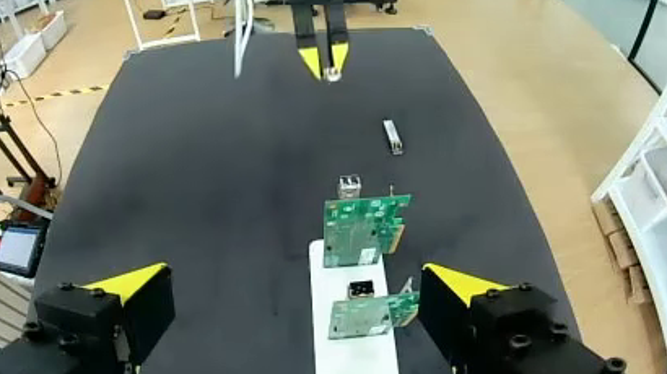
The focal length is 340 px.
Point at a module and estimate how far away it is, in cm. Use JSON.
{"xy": [360, 226], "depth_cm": 27.5}
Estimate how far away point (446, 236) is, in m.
0.38
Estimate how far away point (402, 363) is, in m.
0.28
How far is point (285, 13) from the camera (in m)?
2.46
